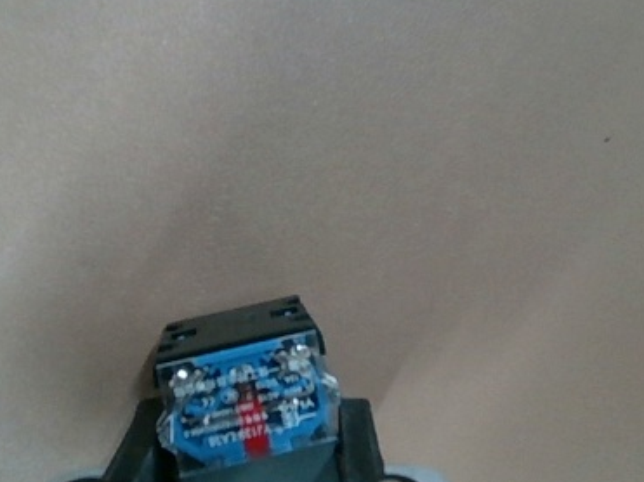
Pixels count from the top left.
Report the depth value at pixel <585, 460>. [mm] 197 millimetres
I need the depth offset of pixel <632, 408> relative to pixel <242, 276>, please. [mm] 37 millimetres
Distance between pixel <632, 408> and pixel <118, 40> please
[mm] 173 millimetres
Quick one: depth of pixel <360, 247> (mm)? 171 millimetres
